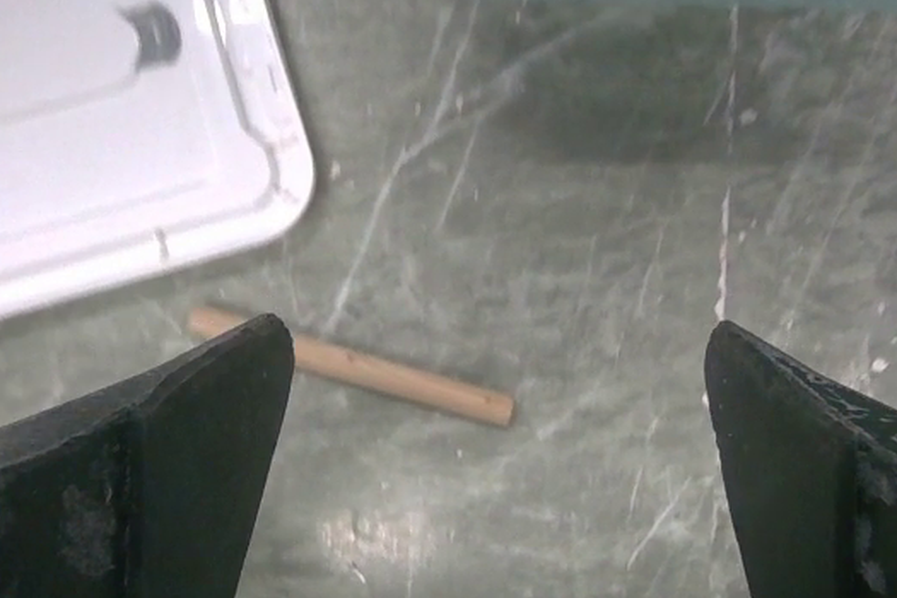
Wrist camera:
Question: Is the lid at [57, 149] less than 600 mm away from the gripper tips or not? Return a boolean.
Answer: true

